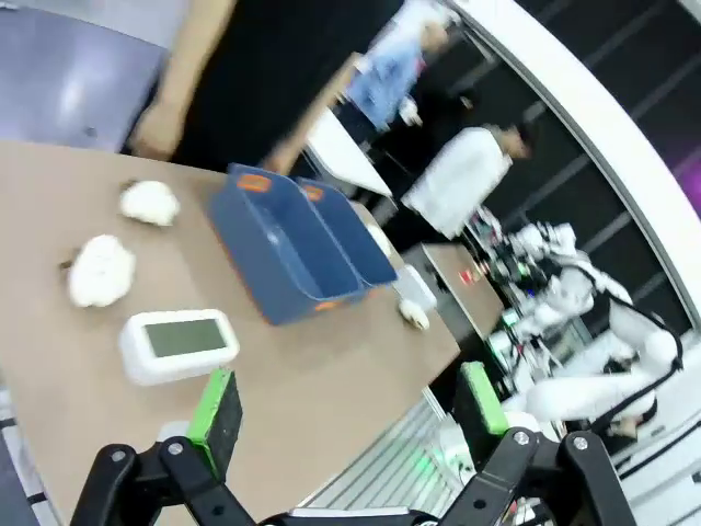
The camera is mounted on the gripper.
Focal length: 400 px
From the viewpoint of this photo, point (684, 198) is 307 cm away.
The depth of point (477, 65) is 434 cm.
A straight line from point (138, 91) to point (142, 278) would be 241 cm long.
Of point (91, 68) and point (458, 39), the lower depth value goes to point (91, 68).
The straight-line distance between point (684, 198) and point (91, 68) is 532 cm.
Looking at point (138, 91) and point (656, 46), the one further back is point (656, 46).
